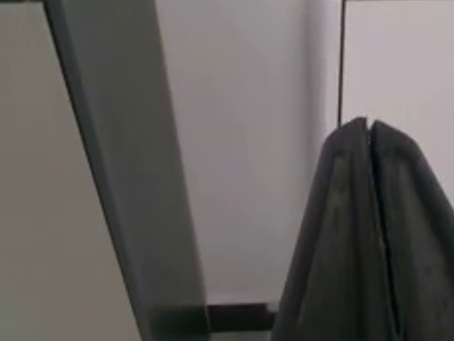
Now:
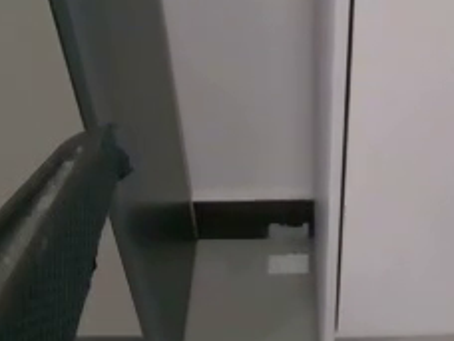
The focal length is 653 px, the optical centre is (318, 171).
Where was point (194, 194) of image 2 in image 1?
[208, 298]
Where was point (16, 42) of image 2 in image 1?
[83, 270]
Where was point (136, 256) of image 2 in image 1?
out of view
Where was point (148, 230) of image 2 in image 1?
out of view
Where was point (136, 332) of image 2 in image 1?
out of view
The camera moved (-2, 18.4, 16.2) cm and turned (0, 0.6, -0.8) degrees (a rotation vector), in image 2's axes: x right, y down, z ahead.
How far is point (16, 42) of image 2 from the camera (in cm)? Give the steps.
Match in image 1: (83, 270)
Lens distortion: small
With the camera's turn undone = (83, 270) rotated by (0, -0.6, 0.8) degrees = (74, 267)
Disparity in y = 267 − 42 = 225 px
Pixels from centre = 267 − 171 = 96 px
Depth = (focal length × move down − pixels from centre × move ahead) ÷ disparity = (653 × 18.4 − 96 × 16.2) ÷ 225 = (12015.2 − 1555.2) ÷ 225 = 10460 ÷ 225 = 46.5 cm
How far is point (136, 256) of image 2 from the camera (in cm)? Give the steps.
Match in image 1: out of view, so can't triangulate
Depth by eye ≈ 62.8 cm
